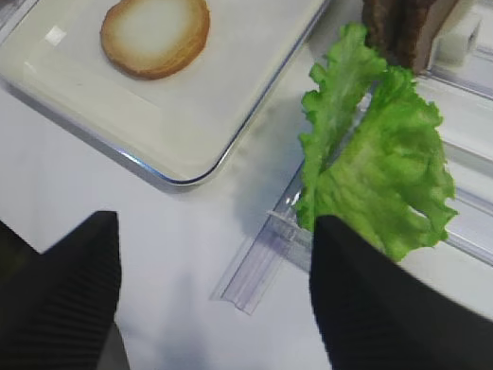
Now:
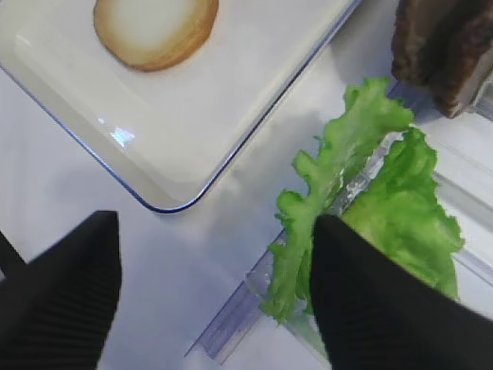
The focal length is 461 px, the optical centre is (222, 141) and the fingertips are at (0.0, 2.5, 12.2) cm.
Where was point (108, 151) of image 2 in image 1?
[125, 148]
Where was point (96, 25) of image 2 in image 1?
[103, 44]
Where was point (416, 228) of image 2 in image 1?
[405, 123]
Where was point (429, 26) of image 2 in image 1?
[388, 0]
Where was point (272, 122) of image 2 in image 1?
[267, 107]
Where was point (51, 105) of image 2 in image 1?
[67, 115]
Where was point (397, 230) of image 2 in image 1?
[390, 131]
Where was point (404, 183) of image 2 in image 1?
[390, 98]
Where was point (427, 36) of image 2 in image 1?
[388, 8]
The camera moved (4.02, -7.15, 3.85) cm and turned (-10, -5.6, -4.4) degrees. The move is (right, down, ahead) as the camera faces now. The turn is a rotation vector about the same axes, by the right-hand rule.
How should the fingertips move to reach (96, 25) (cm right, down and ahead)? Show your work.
In image 1: (103, 44)
Lens distortion: small
Without the rotation = (103, 44) rotated by (10, 5.6, 4.4) degrees = (156, -49)
Parallax in y = -49 - 25 = -74 px
Pixels from centre = -49 - 141 = -190 px
Depth = (focal length · move down - pixels from centre · move ahead) / parallax = (461 · (-7.15) - (-190) · 3.85) / (-74) = (-3296.15 - (-731.5)) / (-74) = -2564.65 / (-74) = 34.7 cm
Right of the camera = (x - centre x) · depth / focal length = (96 - 222) · 34.7 / 461 = -9.5 cm
Down from the camera = (y - centre y) · depth / focal length = (25 - 141) · 34.7 / 461 = -8.7 cm
From the fingertips = (right, down, depth) - fingertips = (-9.5, -8.7, 34.7) - (0.0, 2.5, 12.2) = (-9.5, -11.2, 22.5) cm
Between the fingers? no
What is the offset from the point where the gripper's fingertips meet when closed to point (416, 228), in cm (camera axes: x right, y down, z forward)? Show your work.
In image 1: (405, 123)
Lens distortion: small
Without the rotation = (405, 123) rotated by (10, 5.6, 4.4) degrees = (468, 55)
Parallax in y = 55 - 228 = -173 px
Pixels from centre = 55 - 141 = -86 px
Depth = (focal length · move down - pixels from centre · move ahead) / parallax = (461 · (-7.15) - (-86) · 3.85) / (-173) = (-3296.15 - (-331.1)) / (-173) = -2965.05 / (-173) = 17.1 cm
Right of the camera = (x - centre x) · depth / focal length = (416 - 222) · 17.1 / 461 = 7.2 cm
Down from the camera = (y - centre y) · depth / focal length = (228 - 141) · 17.1 / 461 = 3.2 cm
From the fingertips = (right, down, depth) - fingertips = (7.2, 3.2, 17.1) - (0.0, 2.5, 12.2) = (7.2, 0.7, 4.9) cm
Between the fingers? no
